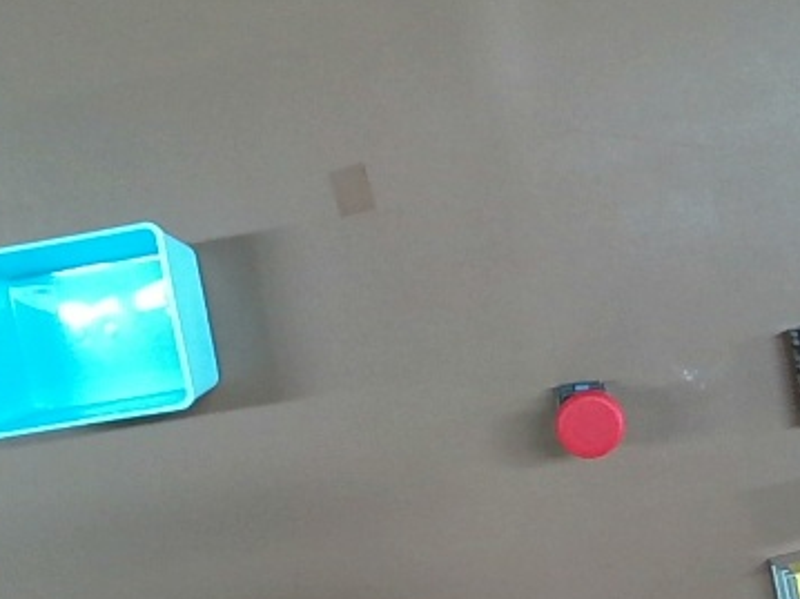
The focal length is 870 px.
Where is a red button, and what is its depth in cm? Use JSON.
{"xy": [589, 421], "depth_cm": 49.1}
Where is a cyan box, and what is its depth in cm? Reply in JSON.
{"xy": [67, 326], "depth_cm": 56.9}
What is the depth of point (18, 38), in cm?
54.5
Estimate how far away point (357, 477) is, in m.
0.575
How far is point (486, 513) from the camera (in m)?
0.575
